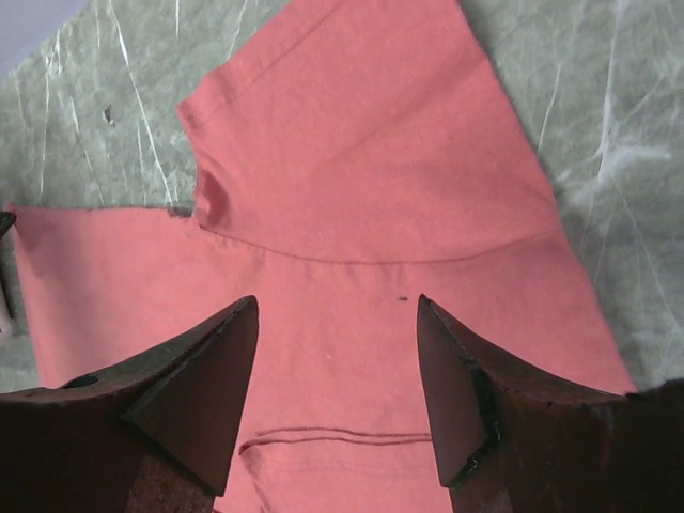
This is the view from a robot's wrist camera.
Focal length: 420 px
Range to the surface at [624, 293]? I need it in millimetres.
Roughly 170 mm.

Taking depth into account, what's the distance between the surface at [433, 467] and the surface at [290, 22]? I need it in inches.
Roughly 10.1 in.

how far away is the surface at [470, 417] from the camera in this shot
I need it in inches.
Roughly 3.2 in.

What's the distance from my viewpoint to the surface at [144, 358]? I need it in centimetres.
Roughly 9.1 cm.

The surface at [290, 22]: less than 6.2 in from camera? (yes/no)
No.

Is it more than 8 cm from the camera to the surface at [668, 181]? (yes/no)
Yes.

